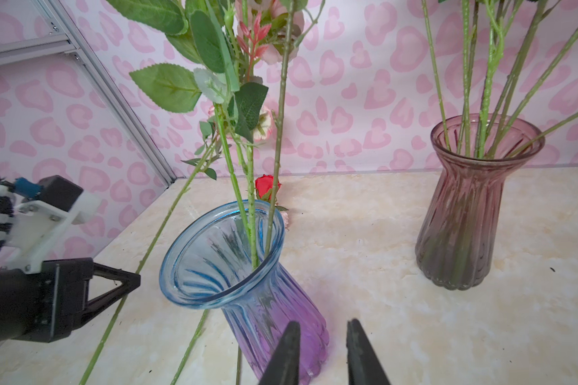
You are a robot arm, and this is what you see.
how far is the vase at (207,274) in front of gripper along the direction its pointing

90 mm.

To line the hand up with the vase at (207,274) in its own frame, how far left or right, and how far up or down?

Move 98 mm left and 54 mm down.

